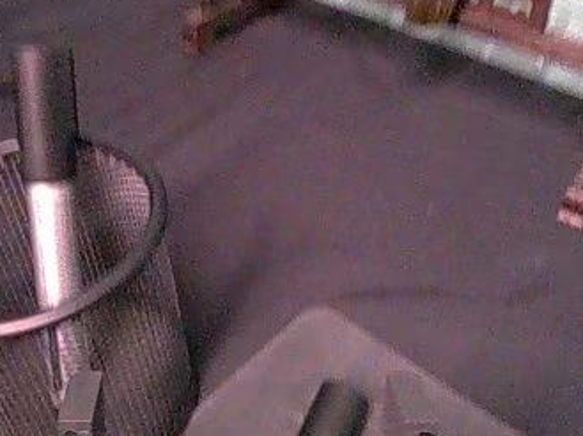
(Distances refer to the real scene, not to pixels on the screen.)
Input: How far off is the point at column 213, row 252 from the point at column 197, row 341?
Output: Around 4.9 cm.
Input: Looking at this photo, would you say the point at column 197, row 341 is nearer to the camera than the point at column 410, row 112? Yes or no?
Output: yes
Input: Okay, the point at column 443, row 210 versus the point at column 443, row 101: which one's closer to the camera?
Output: Closer: the point at column 443, row 210
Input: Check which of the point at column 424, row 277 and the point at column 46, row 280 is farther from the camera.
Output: The point at column 424, row 277, it's more distant.
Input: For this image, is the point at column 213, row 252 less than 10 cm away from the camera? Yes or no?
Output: no
